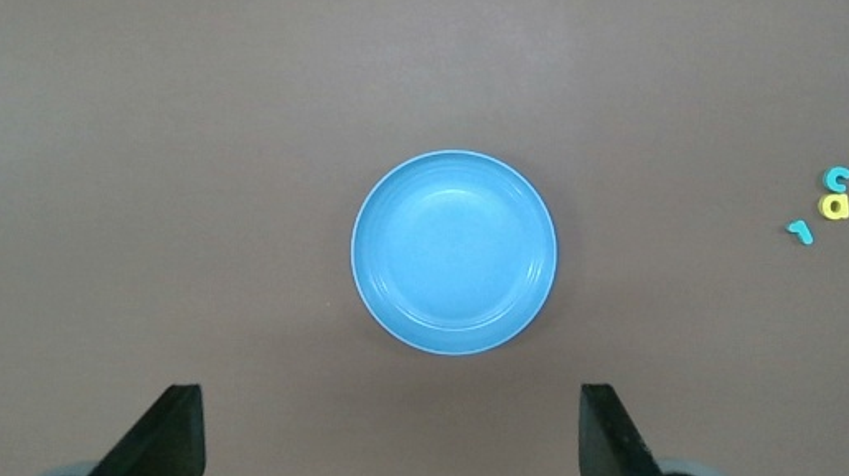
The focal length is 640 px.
the bright blue round plate measured width - 0.196m
the bright blue round plate distance from lens - 0.629m
